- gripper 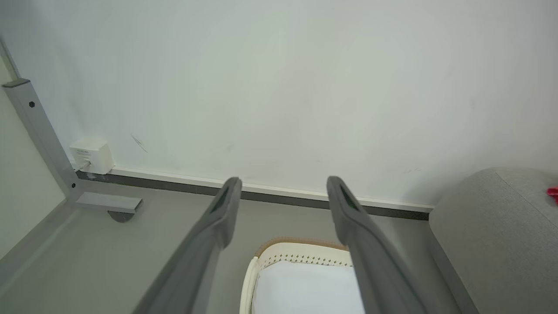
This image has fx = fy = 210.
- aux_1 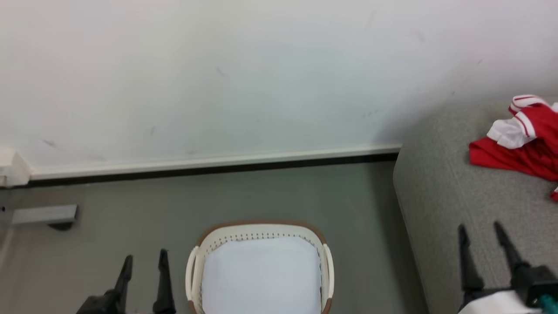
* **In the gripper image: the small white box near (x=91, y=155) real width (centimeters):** 10.2
